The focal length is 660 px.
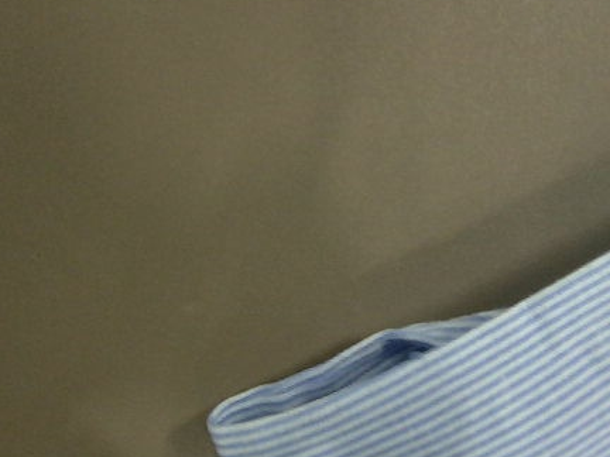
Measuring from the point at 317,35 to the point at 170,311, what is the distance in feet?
0.243

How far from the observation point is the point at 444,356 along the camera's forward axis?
0.486 feet

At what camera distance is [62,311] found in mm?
142

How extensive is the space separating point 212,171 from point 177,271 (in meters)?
0.025

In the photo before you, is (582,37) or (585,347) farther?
(582,37)

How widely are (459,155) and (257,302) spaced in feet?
0.212

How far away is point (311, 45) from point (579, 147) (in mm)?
80

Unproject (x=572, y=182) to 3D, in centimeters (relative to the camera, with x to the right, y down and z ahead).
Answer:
(7.3, -1.2, 18.3)

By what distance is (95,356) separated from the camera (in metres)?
0.144

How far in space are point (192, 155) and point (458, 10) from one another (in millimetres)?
78

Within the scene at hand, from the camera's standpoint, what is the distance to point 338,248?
0.531ft

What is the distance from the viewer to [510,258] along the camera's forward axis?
178 millimetres

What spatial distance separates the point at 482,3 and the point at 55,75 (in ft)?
0.353

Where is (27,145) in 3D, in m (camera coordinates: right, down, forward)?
(-0.059, -0.018, 0.138)

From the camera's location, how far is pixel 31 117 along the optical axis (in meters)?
0.138

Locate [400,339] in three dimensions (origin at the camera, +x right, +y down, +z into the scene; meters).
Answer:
(0.023, 0.026, 0.158)

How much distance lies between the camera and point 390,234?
0.545 feet

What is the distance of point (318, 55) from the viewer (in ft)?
0.520

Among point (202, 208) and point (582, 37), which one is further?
point (582, 37)

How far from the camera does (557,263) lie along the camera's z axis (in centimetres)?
18.2
